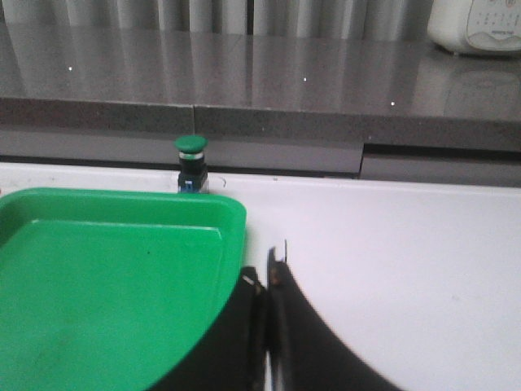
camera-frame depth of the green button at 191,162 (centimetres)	45.9
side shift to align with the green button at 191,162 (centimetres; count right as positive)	-8.1
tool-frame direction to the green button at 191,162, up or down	down
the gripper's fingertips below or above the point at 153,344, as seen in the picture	above
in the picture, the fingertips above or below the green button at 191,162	below
